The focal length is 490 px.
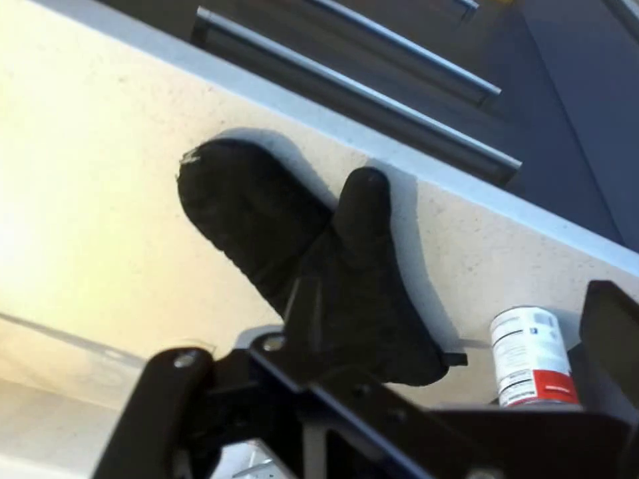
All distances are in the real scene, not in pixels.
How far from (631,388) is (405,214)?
0.33 metres

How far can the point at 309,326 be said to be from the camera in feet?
0.42

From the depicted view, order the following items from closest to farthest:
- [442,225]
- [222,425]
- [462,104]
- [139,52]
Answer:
[222,425]
[139,52]
[442,225]
[462,104]

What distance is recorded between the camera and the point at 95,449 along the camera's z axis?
0.75m

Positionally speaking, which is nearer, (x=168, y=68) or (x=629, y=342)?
(x=629, y=342)

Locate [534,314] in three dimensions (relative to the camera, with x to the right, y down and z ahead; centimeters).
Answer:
(22.8, 8.0, 50.2)

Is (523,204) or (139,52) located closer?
(139,52)

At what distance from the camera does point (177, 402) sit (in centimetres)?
9.5

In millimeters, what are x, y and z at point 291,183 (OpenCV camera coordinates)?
(-23, -47, 413)

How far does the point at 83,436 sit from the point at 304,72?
0.64m

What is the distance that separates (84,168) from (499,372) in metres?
0.44

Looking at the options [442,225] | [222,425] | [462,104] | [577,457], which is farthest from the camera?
[462,104]

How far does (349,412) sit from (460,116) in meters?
0.48

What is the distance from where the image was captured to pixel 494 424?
0.291ft

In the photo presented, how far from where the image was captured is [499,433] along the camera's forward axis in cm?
8.6

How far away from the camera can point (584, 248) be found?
0.45m

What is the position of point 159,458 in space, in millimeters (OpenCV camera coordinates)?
(-26, 36, 82)

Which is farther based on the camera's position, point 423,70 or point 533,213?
point 423,70

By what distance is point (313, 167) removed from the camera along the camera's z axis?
16.50 inches

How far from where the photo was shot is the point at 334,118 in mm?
417

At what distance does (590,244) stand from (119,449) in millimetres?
480

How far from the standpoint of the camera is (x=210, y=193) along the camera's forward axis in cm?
39.5

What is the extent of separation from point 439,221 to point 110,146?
0.968ft
